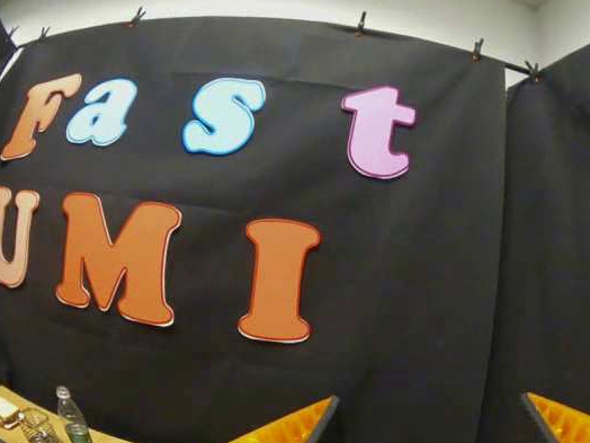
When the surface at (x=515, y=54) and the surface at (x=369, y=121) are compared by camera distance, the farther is the surface at (x=515, y=54).
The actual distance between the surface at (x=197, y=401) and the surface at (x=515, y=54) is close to 84.6 in.
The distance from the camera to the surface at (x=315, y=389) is 28.8 in.
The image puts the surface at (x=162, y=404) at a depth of 29.1 in.
